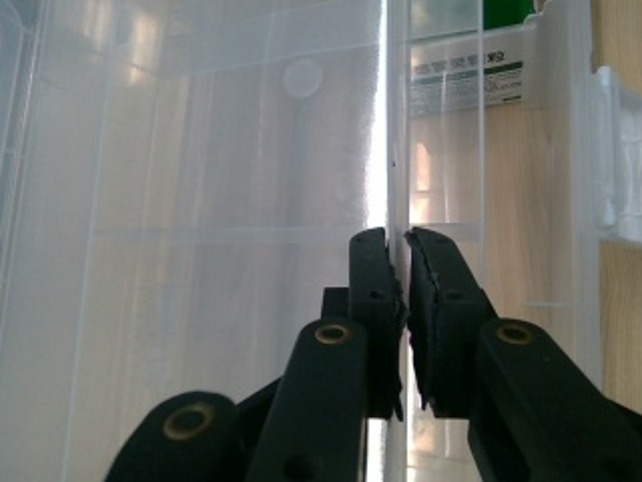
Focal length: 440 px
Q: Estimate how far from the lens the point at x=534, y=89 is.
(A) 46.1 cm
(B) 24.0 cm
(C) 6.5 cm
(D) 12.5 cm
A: (B)
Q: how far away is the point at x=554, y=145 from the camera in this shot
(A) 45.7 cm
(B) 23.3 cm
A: (B)
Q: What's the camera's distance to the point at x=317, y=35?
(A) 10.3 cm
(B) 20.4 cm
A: (B)
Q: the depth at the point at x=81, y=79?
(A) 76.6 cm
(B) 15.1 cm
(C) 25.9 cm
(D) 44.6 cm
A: (C)
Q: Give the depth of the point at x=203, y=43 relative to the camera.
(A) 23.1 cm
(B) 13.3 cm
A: (A)
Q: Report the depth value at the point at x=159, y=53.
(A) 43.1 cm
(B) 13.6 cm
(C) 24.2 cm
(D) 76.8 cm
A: (C)
